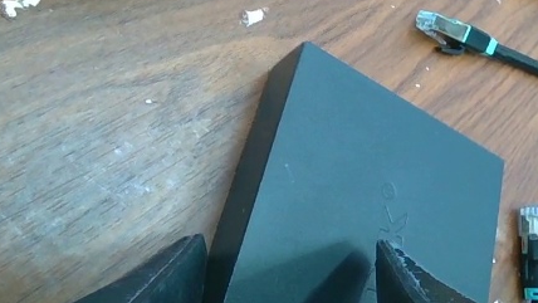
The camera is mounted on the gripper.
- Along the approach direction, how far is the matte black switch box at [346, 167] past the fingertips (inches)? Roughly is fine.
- The forward distance from the fingertips along the gripper's axis to the matte black switch box is 1 inch.
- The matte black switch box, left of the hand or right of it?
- With the gripper as reference, the matte black switch box sits to the right.
